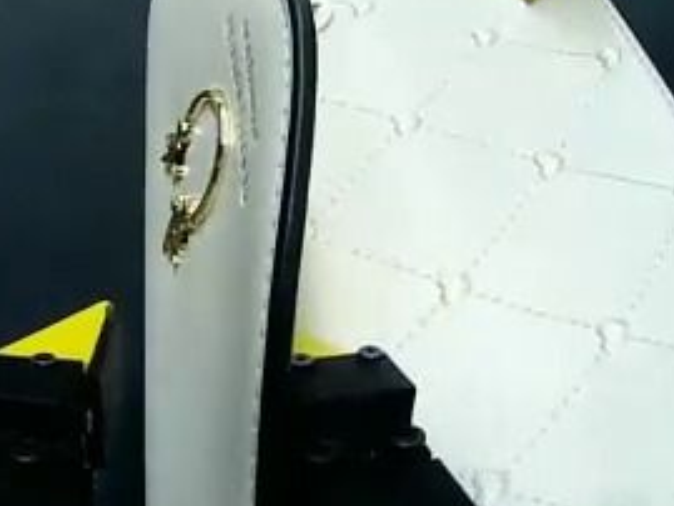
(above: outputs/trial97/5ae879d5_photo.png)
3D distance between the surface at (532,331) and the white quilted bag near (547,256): 2 centimetres
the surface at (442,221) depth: 14 centimetres
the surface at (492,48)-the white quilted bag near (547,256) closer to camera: the white quilted bag near (547,256)
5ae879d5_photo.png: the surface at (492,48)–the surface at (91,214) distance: 16 centimetres
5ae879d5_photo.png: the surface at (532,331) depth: 12 centimetres
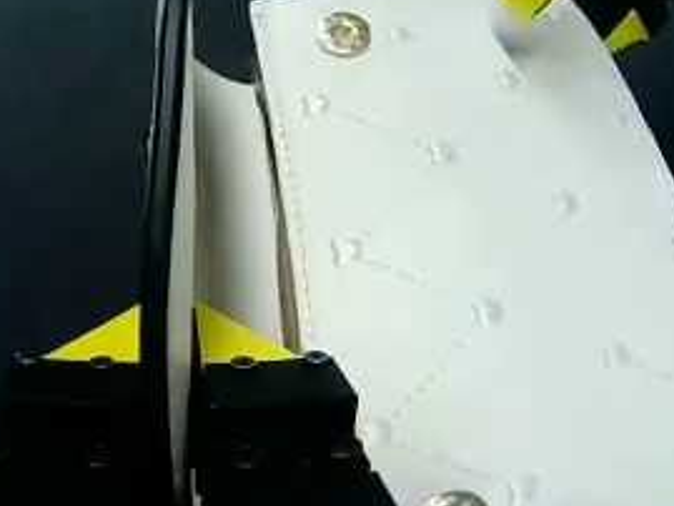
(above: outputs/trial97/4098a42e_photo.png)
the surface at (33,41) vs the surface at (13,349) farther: the surface at (33,41)
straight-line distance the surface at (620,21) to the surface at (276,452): 19 centimetres
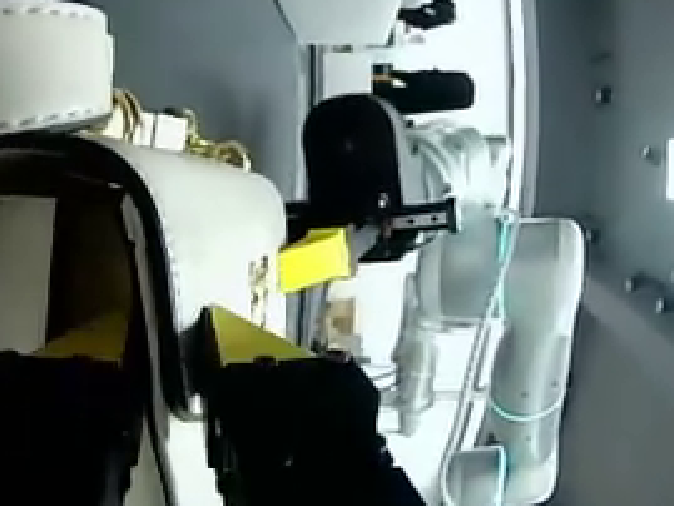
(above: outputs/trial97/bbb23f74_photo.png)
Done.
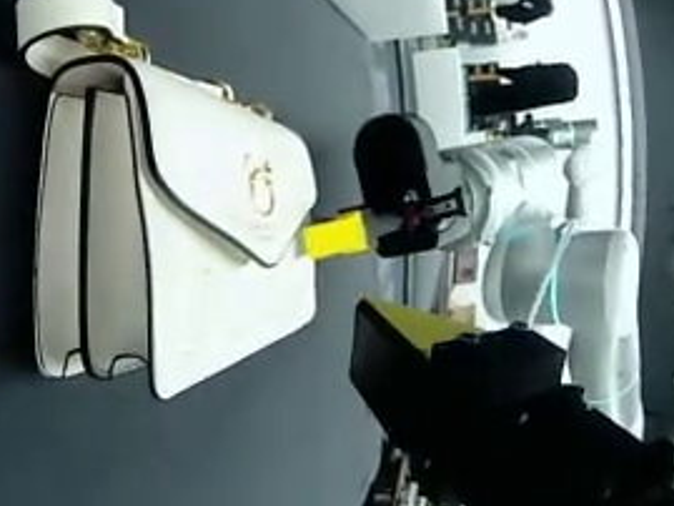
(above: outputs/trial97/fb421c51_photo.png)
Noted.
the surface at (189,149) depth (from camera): 21 centimetres
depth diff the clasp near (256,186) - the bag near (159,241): 8 centimetres
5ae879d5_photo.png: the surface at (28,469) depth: 7 centimetres
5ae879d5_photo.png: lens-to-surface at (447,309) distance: 13 centimetres
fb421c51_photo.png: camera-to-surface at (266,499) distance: 51 centimetres
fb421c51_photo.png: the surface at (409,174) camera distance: 43 centimetres
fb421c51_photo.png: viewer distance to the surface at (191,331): 22 centimetres
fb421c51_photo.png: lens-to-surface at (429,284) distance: 202 centimetres
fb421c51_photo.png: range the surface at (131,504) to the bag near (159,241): 19 centimetres
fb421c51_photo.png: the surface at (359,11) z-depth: 68 centimetres
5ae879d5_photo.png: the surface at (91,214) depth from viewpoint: 19 centimetres
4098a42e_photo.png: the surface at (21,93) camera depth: 24 centimetres
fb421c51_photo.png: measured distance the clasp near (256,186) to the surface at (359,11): 51 centimetres
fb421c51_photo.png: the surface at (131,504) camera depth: 28 centimetres
